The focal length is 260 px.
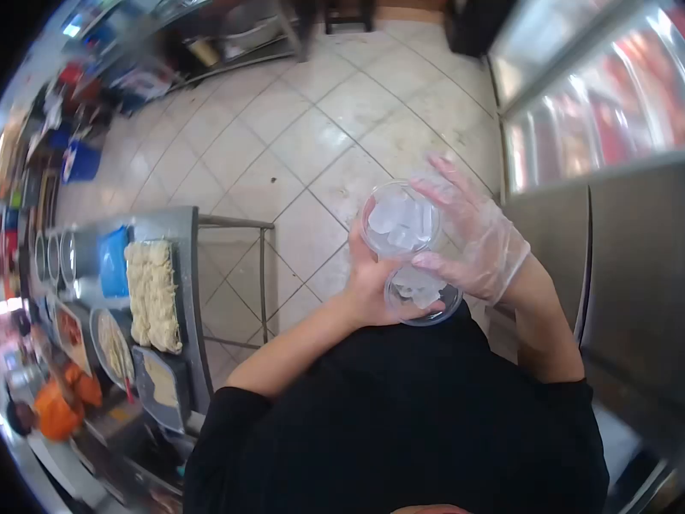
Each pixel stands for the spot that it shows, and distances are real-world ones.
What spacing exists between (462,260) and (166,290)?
867 millimetres

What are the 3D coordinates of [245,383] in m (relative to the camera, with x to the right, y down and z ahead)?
(-0.154, 0.191, 0.353)

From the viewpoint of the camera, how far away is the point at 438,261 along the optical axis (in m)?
0.255

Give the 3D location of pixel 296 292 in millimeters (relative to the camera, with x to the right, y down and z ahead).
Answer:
(-289, 220, 1622)

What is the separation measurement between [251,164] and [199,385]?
1.346 meters

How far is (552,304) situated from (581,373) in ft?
0.528

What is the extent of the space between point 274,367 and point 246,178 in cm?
153.1

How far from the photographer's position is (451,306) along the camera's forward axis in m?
0.289

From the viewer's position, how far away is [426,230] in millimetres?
278

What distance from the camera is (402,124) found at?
142.9cm

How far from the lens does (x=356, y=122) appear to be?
146.8cm

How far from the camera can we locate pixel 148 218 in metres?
1.814

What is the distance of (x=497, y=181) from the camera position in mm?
1342

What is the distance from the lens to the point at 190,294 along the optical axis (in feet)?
2.581

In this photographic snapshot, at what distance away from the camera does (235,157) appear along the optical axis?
5.256 ft

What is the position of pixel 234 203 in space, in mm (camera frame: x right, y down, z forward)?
(-721, -354, 1630)
